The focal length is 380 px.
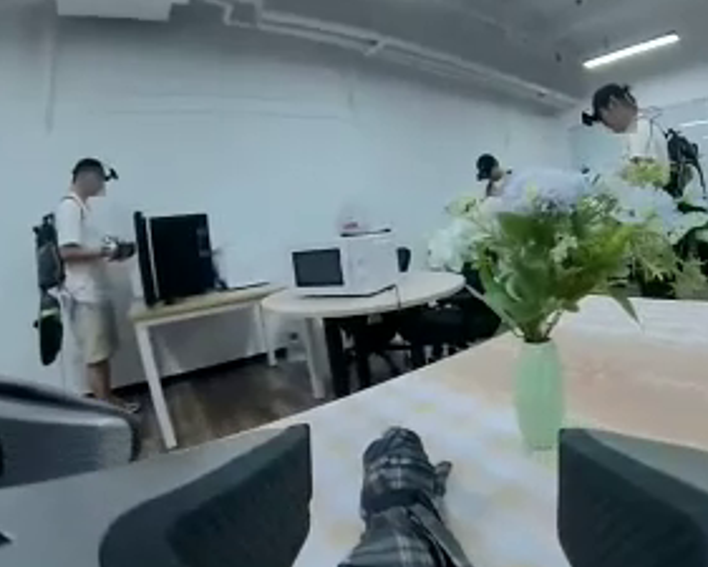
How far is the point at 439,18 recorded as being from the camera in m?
4.09

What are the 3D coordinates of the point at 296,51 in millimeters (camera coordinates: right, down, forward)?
(-681, -2398, 3616)

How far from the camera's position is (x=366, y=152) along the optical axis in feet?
13.54

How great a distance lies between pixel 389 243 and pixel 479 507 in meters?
1.57

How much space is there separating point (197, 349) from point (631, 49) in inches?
240.95

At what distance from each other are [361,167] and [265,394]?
255.1cm

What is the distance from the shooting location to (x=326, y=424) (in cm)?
56.8

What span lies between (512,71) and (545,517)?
6.01 meters

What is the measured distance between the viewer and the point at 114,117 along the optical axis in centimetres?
292.4

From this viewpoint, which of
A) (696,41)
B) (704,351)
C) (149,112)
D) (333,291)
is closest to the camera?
(704,351)

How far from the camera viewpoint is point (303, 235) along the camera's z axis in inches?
151.62

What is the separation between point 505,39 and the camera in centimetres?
471.1

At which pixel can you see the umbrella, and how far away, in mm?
(401, 563), 243 mm

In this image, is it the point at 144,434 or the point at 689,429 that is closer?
the point at 689,429

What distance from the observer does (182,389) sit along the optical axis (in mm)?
3154

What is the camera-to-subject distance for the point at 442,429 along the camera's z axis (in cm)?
51.4

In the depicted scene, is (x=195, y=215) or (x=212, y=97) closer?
(x=195, y=215)

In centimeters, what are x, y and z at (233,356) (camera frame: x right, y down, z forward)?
(-111.9, 67.7, 354.5)
